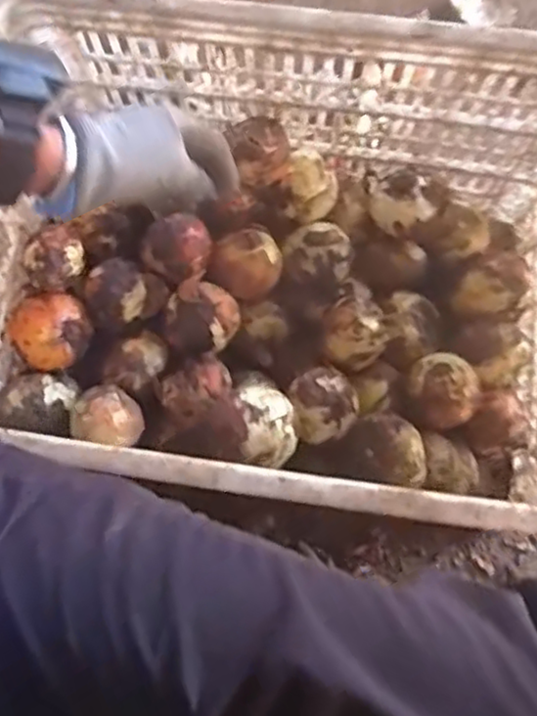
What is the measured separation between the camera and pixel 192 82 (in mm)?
558

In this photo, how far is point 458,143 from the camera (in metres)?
0.614

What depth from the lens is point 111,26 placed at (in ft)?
1.677

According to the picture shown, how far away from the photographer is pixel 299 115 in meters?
0.607

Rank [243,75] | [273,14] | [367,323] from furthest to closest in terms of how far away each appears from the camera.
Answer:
1. [367,323]
2. [243,75]
3. [273,14]

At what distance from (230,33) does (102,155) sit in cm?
18.0

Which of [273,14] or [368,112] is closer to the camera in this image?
[273,14]

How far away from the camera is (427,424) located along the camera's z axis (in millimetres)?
626

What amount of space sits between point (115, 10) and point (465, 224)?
376 millimetres

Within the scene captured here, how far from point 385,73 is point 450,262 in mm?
197

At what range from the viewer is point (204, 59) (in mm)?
537

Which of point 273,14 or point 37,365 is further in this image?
point 37,365

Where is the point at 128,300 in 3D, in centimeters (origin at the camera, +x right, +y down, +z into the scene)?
(-12.3, -5.2, 59.9)

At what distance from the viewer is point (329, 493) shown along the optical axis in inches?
16.49

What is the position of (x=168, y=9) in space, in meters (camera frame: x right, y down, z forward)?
(-0.076, -0.268, 0.501)

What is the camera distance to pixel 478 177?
26.23 inches

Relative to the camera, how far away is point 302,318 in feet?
2.142

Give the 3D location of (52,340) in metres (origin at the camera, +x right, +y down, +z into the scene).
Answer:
(-0.189, -0.017, 0.598)

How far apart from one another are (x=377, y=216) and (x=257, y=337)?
163 mm

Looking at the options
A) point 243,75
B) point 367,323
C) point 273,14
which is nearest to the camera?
point 273,14

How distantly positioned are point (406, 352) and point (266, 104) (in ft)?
0.843

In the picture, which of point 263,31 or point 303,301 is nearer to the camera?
point 263,31

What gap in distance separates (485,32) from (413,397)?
30.9 centimetres
